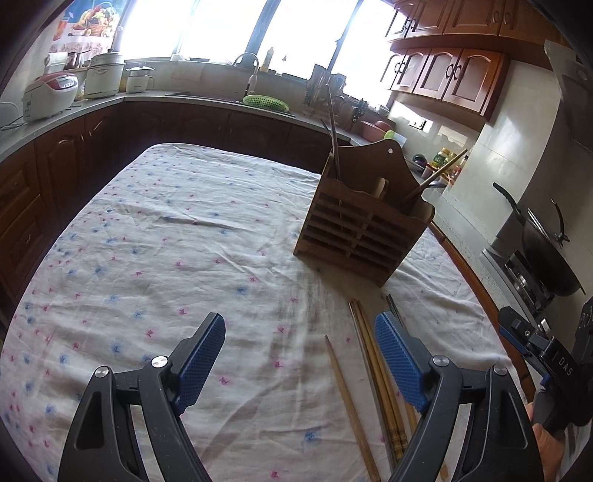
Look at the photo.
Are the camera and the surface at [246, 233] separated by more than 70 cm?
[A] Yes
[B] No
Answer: B
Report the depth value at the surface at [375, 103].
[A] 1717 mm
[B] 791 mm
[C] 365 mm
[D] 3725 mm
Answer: A
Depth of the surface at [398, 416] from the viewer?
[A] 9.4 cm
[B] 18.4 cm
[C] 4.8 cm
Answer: B
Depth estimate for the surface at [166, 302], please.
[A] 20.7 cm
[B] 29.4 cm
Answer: A
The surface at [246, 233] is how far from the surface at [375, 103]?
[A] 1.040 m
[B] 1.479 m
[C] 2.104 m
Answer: C
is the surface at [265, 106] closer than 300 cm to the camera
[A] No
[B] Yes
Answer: B
